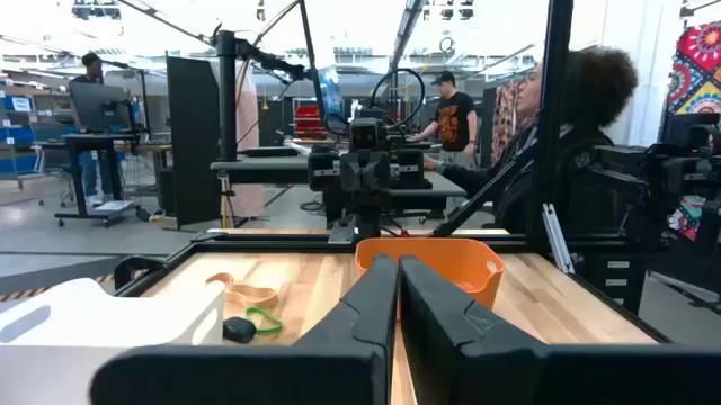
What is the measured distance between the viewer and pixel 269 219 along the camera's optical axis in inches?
148.53

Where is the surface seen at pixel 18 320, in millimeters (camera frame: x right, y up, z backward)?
(-353, -117, -370)

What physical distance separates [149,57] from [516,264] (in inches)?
216.58

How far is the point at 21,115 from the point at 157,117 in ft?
5.844

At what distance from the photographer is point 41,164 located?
470.8 centimetres

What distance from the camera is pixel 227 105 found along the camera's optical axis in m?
1.119

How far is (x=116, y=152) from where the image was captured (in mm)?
3936

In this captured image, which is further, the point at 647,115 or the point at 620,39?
the point at 620,39

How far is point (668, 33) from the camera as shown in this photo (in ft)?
9.222

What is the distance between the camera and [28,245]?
3239mm

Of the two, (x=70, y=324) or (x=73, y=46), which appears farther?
(x=73, y=46)

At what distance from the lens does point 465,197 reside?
3.722 ft

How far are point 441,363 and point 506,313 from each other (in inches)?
20.09

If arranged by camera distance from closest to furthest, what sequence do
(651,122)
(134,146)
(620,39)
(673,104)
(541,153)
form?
(541,153), (673,104), (651,122), (620,39), (134,146)

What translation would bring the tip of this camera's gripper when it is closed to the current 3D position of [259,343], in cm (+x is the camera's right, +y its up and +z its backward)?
(-13.9, -15.2, -34.1)

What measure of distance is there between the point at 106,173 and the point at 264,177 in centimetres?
390.9

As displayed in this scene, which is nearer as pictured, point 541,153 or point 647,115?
point 541,153

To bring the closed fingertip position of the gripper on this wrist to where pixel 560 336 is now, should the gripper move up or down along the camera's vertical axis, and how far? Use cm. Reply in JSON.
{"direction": "down", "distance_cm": 14.9}

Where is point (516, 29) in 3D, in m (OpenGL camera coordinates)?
(1.906, 2.198, -4.518)

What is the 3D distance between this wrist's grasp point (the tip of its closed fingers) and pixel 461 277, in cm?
52.7

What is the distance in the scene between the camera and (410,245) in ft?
1.978

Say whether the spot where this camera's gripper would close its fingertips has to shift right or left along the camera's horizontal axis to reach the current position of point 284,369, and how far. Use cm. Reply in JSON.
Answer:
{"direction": "left", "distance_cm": 1.8}

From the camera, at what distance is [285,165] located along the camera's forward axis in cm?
112.8

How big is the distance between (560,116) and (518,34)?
458.2cm

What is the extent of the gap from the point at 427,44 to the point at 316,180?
14.717 feet

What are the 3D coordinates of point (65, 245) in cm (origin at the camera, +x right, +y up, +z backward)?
(-267.7, -36.0, -324.8)

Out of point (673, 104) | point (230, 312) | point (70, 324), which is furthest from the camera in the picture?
point (673, 104)
